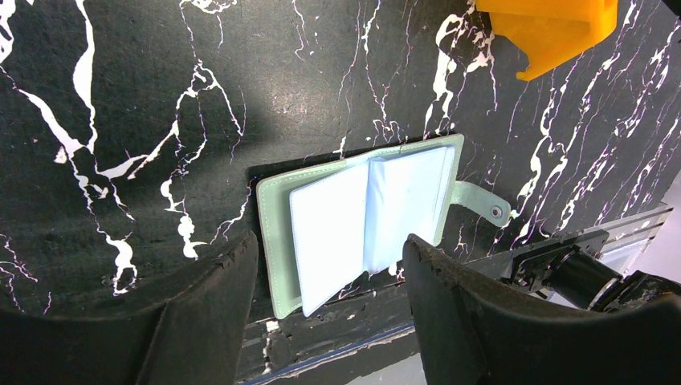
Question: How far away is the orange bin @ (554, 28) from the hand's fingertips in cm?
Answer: 15.4

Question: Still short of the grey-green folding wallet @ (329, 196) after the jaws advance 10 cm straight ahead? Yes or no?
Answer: no

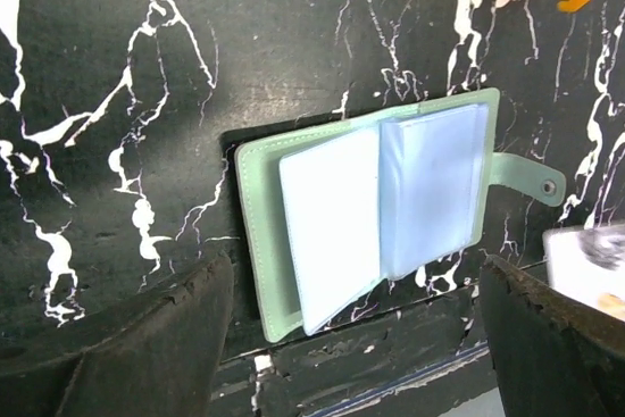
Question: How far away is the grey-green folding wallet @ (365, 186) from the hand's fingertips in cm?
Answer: 10.4

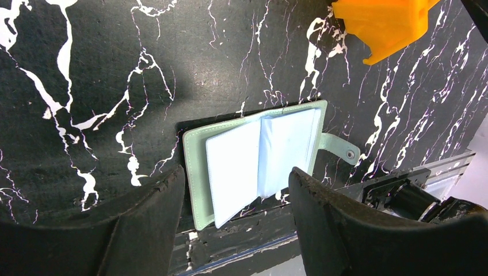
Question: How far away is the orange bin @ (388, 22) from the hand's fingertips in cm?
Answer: 15.6

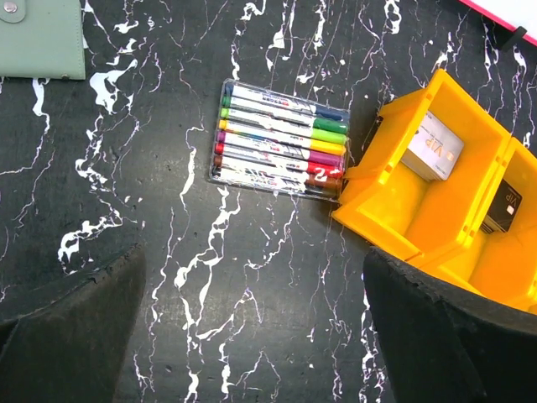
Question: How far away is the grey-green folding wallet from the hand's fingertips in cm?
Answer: 29.6

